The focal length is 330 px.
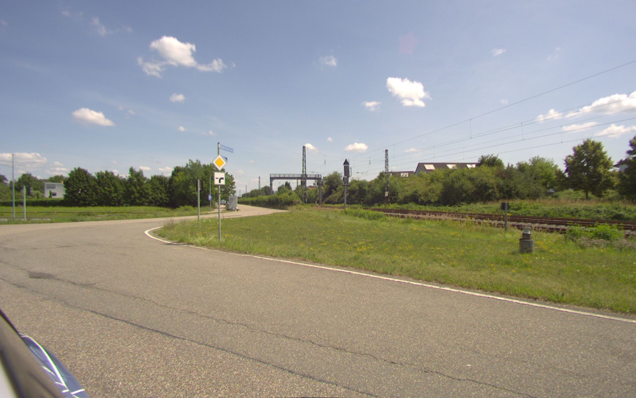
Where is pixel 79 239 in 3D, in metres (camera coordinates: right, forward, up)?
(-8.69, 12.29, -1.50)

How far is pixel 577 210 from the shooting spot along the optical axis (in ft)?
97.2

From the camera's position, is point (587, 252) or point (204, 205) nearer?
point (587, 252)

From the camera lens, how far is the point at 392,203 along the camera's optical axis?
67406 millimetres

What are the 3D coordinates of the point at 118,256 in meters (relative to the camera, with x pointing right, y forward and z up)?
(-4.92, 8.35, -1.43)

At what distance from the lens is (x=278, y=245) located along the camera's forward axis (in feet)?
34.6

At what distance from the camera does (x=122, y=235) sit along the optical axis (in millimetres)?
13842

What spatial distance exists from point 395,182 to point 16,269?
6514 cm

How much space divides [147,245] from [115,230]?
695cm

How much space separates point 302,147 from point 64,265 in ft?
166

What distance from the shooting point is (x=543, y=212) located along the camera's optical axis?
102ft

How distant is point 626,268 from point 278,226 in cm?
1548

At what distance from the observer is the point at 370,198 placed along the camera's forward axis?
7674 cm

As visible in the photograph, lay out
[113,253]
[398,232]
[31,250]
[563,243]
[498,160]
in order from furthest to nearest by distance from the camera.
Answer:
[498,160], [398,232], [563,243], [31,250], [113,253]

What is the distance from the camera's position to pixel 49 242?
11.4m

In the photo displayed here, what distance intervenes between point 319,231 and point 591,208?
2732cm

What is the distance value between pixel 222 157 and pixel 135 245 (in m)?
3.89

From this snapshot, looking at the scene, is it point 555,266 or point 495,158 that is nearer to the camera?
point 555,266

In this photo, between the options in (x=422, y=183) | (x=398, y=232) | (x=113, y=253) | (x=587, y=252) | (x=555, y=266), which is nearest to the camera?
(x=555, y=266)

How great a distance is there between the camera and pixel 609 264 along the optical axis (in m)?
7.90

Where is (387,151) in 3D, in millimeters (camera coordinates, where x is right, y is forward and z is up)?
(13733, 60971, 8343)

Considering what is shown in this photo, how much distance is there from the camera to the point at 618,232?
39.9ft

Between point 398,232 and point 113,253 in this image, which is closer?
point 113,253
